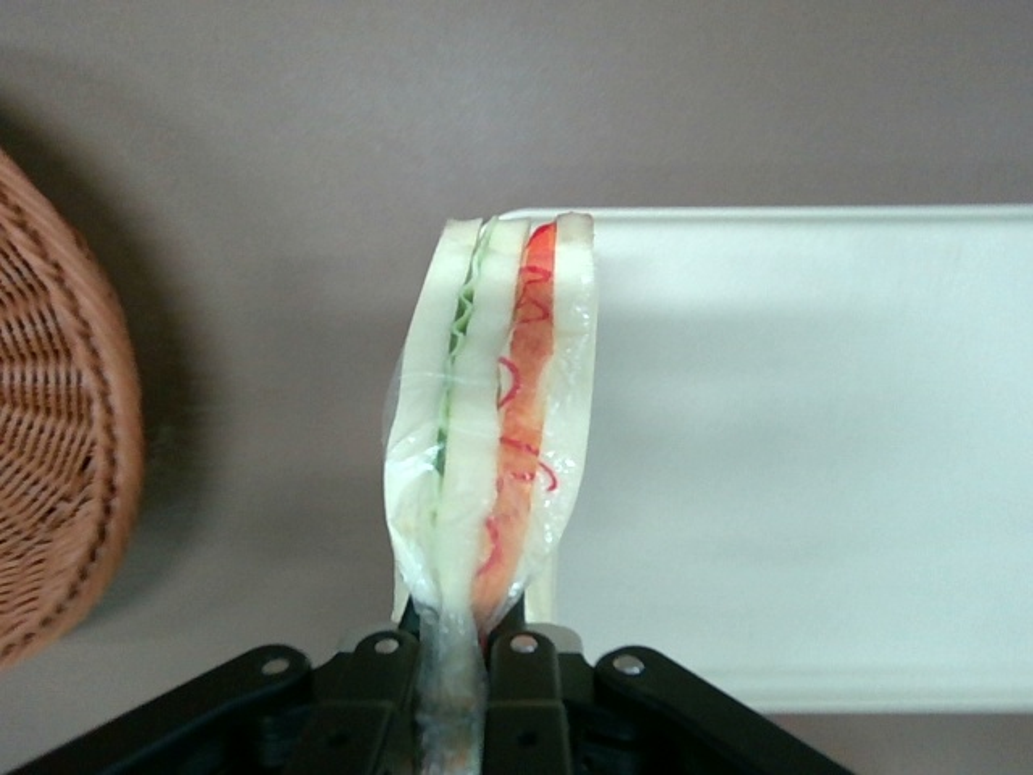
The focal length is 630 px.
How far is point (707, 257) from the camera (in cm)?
28.5
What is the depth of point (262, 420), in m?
0.308
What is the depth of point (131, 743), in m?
0.090
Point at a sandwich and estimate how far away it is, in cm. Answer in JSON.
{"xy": [493, 436], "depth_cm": 14.2}
